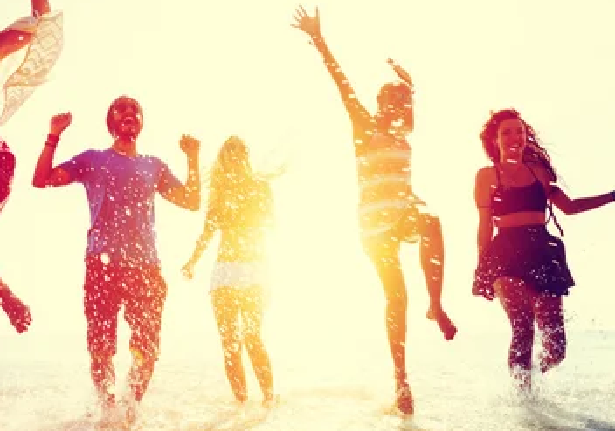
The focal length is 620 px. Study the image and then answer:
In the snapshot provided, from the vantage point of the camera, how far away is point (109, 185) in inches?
190

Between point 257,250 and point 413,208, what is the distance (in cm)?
147

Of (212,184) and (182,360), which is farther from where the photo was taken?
(182,360)

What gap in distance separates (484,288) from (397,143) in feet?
5.29

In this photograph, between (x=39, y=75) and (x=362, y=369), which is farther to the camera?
(x=362, y=369)

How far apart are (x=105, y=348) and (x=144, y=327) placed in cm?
33

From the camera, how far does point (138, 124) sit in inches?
203

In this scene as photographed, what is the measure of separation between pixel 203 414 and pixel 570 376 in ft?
19.2

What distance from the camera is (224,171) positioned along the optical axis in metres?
5.90

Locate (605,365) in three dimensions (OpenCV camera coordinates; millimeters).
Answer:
(5218, 2646, 11760)

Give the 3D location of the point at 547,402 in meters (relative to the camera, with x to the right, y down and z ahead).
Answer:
(1.93, 1.52, 5.37)

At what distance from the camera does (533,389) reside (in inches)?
219

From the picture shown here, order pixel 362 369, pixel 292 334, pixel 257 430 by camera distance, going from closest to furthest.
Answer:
pixel 257 430
pixel 362 369
pixel 292 334

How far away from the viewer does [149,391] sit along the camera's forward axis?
6.66 metres

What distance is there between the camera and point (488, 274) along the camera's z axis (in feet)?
19.0

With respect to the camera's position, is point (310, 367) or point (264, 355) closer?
point (264, 355)

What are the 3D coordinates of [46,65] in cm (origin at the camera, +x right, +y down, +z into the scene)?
(-216, -124, 486)

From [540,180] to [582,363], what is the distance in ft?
25.3

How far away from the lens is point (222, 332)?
5617mm

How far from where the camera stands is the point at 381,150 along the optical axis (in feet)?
17.3

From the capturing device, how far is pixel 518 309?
556 cm

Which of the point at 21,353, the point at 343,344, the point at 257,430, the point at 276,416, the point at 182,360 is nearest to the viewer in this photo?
the point at 257,430

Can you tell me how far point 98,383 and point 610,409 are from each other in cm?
399
